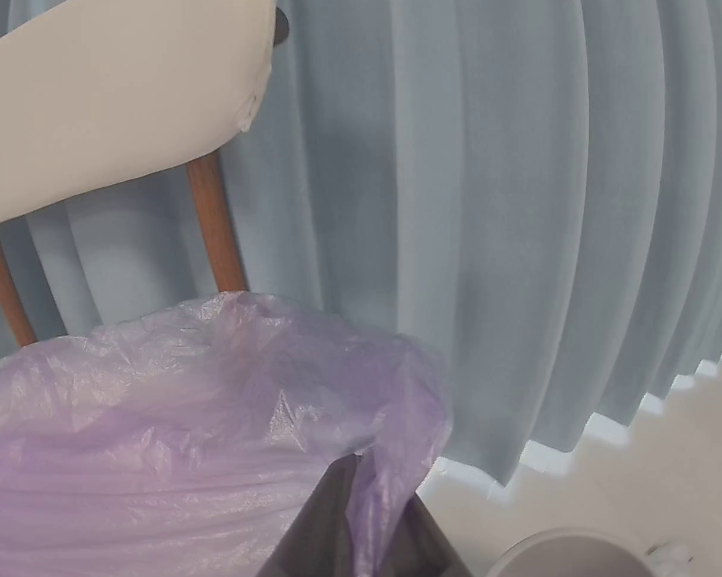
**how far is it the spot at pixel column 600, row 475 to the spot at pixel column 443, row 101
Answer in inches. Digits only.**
30.4

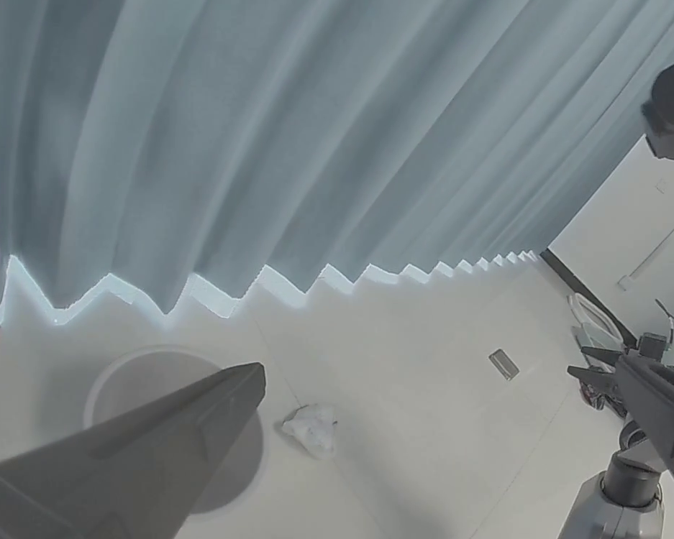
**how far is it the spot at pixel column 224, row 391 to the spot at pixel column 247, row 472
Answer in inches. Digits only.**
18.1

